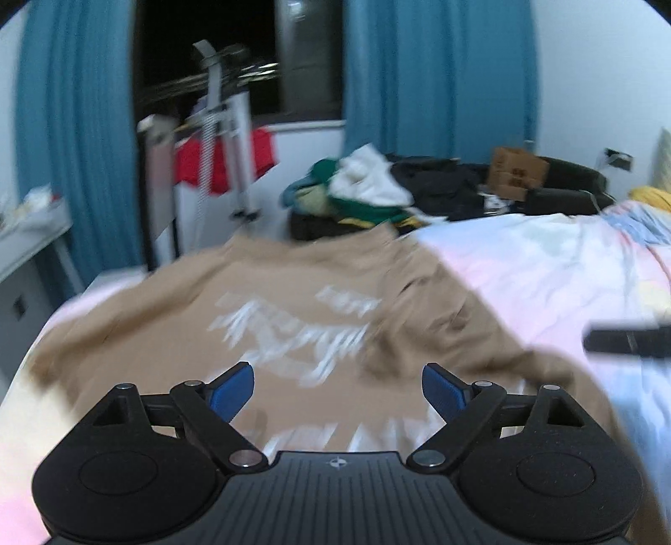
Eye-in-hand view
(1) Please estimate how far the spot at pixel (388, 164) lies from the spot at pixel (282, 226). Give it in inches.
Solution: 24.8
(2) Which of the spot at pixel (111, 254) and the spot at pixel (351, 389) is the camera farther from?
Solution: spot at pixel (111, 254)
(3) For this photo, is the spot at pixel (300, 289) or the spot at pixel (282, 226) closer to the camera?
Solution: spot at pixel (300, 289)
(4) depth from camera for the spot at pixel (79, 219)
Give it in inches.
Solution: 46.9
